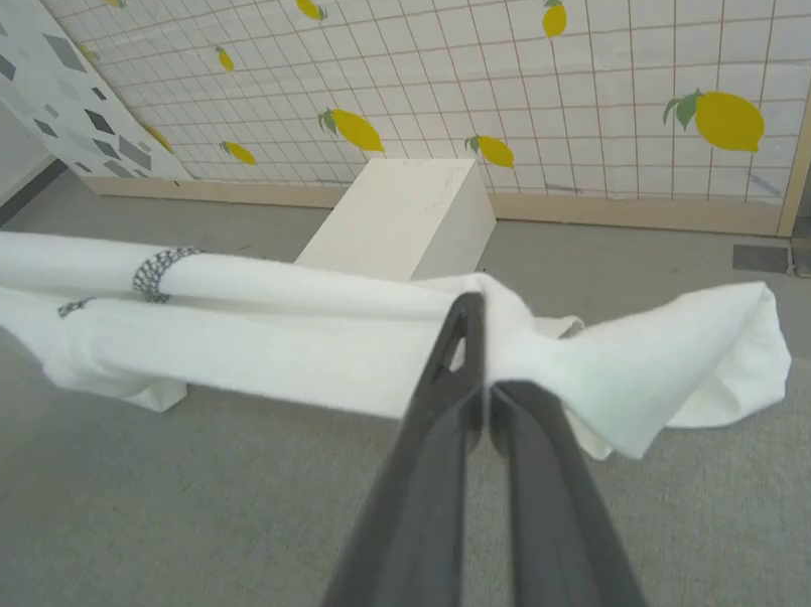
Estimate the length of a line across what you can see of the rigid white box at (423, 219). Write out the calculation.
Actual span ≈ 29.8 cm
Endpoints: (325, 219), (495, 219)
Span in the image = 495 − 325 = 170 px
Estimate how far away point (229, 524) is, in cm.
26.3
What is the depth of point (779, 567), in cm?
19.3
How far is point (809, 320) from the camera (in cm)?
63.3
